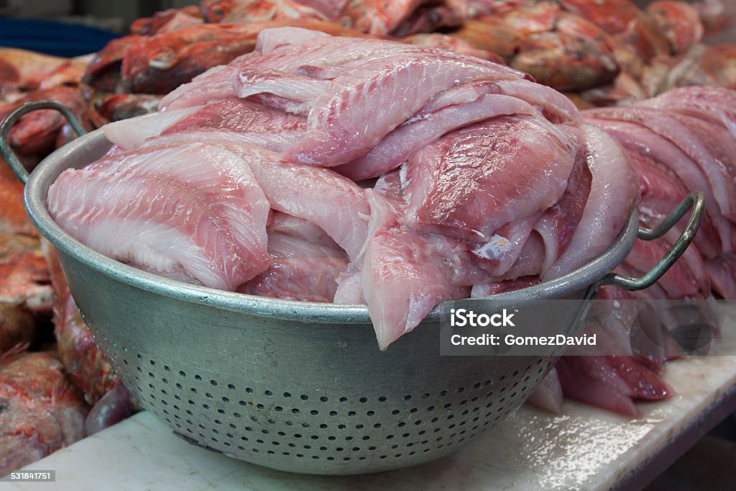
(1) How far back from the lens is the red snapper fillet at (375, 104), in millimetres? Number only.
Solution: 733
